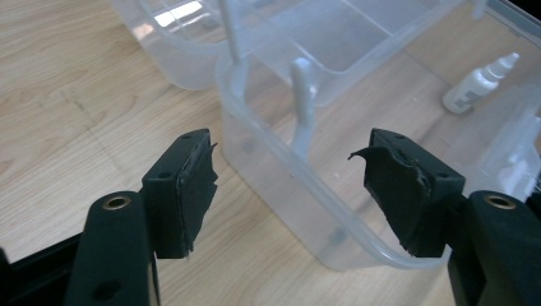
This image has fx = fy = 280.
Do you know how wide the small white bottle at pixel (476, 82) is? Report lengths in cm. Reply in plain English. Edge to edge, the small white bottle at pixel (476, 82) spans 3.1 centimetres.
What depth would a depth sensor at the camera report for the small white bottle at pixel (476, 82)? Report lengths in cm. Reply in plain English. Along the camera's viewing axis, the small white bottle at pixel (476, 82) is 30.7 centimetres out.
